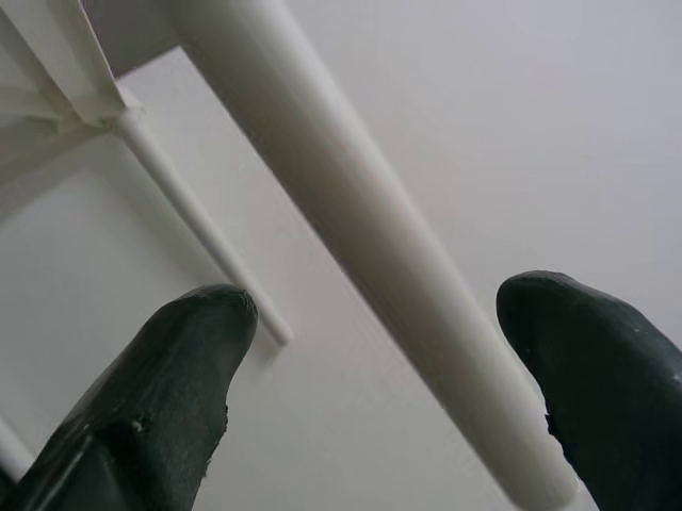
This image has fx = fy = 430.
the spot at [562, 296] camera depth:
9 centimetres
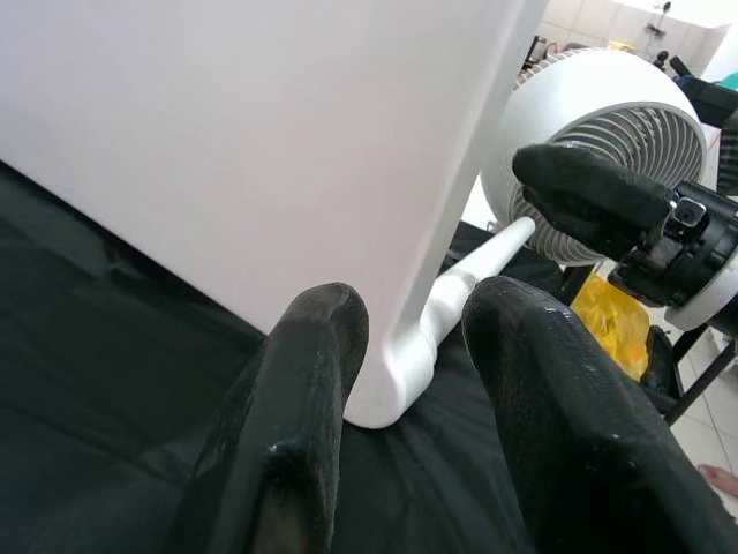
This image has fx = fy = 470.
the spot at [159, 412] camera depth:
22 centimetres
